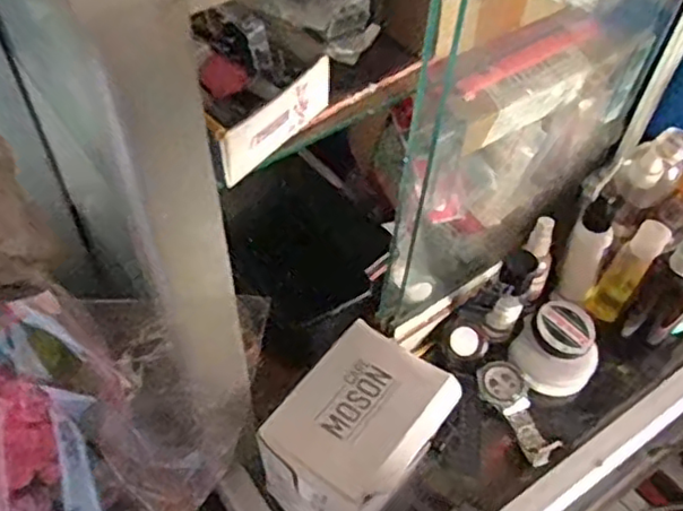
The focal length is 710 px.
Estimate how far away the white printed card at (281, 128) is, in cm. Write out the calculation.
Opposite edges: (222, 166), (330, 77)
Real size ≈ 7.8 cm
Apparent size = √((330 − 222)² + (166 − 77)²) = 140 px
Distance = focal length × real size ÷ apparent size = 710 × 7.8 ÷ 140 = 39.6 cm
